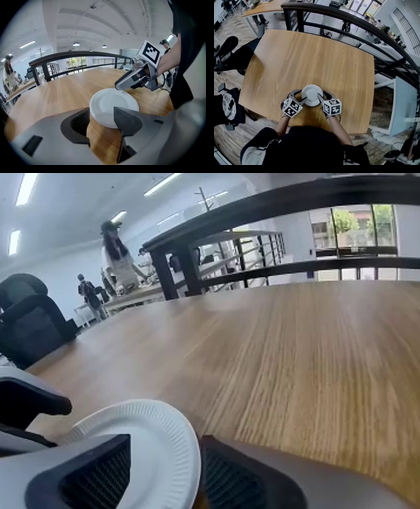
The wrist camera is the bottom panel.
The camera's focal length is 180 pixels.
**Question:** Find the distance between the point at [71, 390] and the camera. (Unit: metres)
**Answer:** ~0.247 metres

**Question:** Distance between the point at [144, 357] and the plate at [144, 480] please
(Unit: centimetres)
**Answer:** ~21.8 centimetres

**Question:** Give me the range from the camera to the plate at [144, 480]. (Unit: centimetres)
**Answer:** ~10.8 centimetres

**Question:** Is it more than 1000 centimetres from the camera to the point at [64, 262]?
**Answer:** no

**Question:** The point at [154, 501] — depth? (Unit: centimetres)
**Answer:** ~8.9 centimetres

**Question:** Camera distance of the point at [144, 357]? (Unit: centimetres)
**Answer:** ~29.8 centimetres

